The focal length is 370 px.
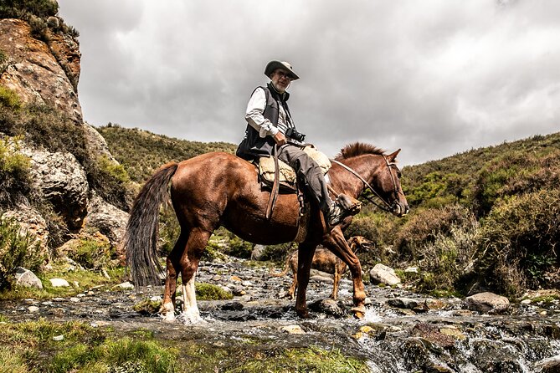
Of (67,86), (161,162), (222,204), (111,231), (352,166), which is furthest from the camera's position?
(161,162)

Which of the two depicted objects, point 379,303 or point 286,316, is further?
point 379,303

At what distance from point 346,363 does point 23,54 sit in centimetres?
2075

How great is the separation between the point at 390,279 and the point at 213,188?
396 inches

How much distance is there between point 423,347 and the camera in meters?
4.62

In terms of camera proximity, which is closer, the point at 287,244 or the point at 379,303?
the point at 379,303

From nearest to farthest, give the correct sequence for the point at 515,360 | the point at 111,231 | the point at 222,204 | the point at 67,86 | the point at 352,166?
the point at 515,360 → the point at 222,204 → the point at 352,166 → the point at 111,231 → the point at 67,86

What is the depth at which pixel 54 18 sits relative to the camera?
21.0 m

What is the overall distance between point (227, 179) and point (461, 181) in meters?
27.8

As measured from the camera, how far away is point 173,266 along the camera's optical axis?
6.55 metres

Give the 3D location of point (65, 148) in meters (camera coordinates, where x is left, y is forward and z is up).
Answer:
(7.30, 12.70, 1.30)

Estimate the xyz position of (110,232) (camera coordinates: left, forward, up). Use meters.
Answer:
(6.41, 14.05, -1.75)

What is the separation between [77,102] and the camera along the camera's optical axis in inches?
755

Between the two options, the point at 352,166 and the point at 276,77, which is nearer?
the point at 276,77

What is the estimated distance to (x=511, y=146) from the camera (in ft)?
143

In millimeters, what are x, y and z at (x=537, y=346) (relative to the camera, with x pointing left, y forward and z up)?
(-3629, 5246, -2256)

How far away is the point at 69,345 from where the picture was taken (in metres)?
3.89

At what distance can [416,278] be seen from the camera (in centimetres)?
1370

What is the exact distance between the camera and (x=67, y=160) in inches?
484

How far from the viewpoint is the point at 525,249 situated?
10.2m

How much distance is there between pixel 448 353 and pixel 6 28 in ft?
75.1

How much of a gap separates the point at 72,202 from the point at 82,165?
2614 mm

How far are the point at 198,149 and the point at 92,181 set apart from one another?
5922cm
